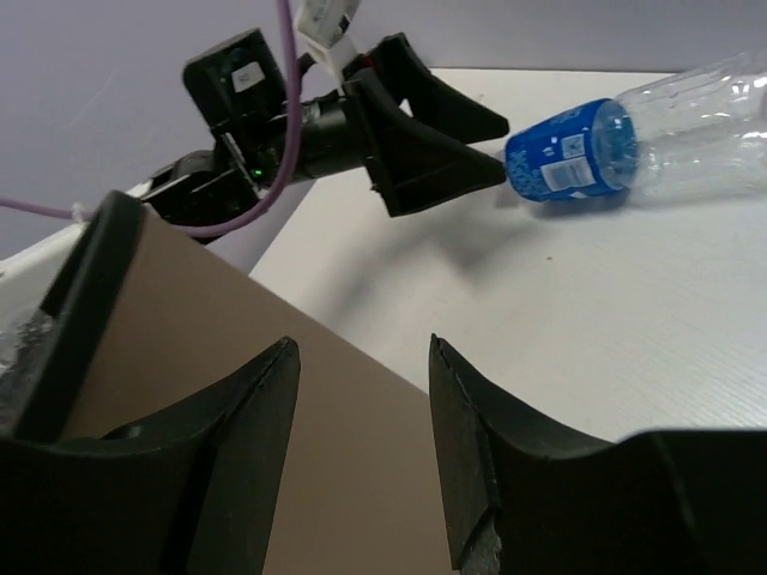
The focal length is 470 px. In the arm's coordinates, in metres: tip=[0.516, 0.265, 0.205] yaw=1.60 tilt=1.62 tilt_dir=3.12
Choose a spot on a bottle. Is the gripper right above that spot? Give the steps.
Bottle: at (683, 137)
Where the gripper would land: (603, 501)
Gap right in the image ~ 0.132 m
Gap up in the image ~ 0.208 m
Image right, in the arm's axes = (cos(yaw), sin(yaw)) = (cos(1.60), sin(1.60)) = (-0.029, 1.000)
Image up, in the arm's axes = (-sin(yaw), cos(yaw)) = (-1.000, -0.029)
Move = gap right * image right + gap up * image up = 0.132 * (-0.029, 1.000) + 0.208 * (-1.000, -0.029) = (-0.212, 0.126) m
New position = tip + move = (0.516, 0.265) + (-0.212, 0.126) = (0.304, 0.391) m
Length of the move = sqrt((-0.212)**2 + 0.126**2) = 0.247 m
Lined up (within 0.02 m)? 0.247 >= 0.02, so no
